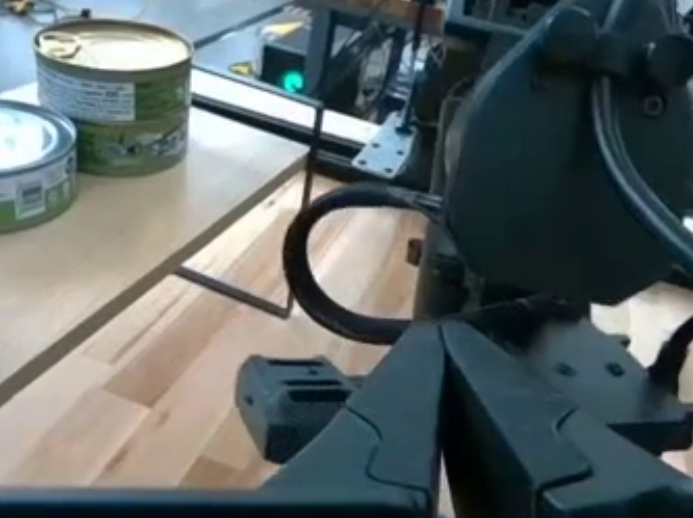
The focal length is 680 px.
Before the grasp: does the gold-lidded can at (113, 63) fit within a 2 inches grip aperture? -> no
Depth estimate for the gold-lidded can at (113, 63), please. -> 14.3 inches
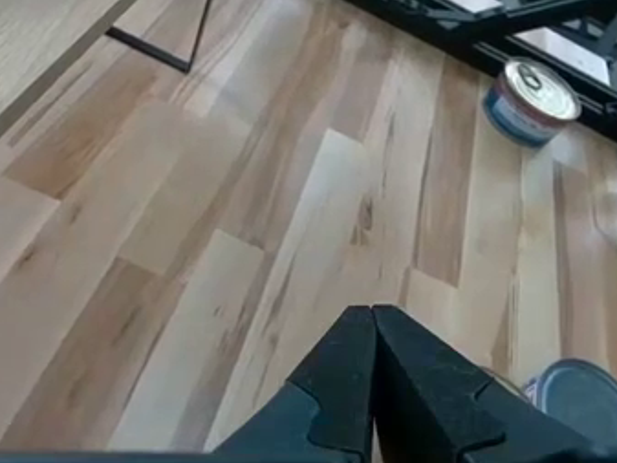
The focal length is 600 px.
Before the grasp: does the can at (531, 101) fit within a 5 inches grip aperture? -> yes
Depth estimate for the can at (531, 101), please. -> 22.2 inches
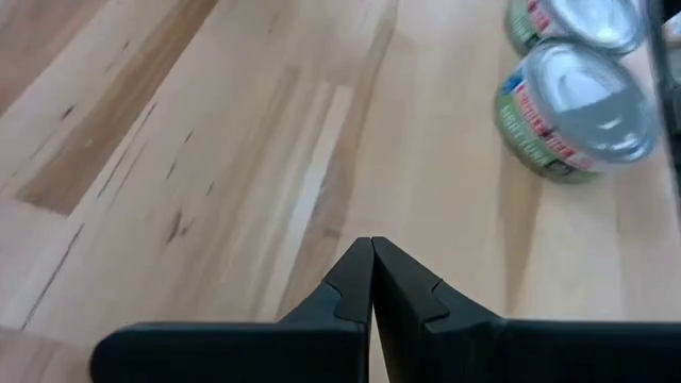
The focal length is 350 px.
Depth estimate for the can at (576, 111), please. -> 6.8 inches
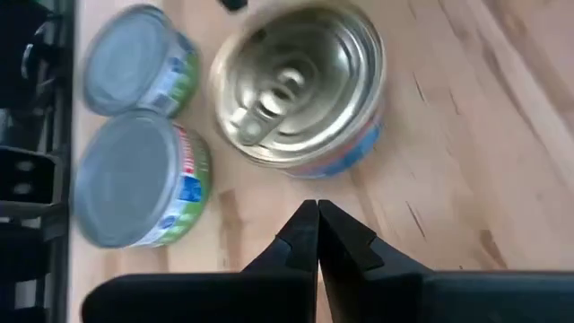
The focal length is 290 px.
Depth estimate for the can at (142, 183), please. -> 6.7 inches
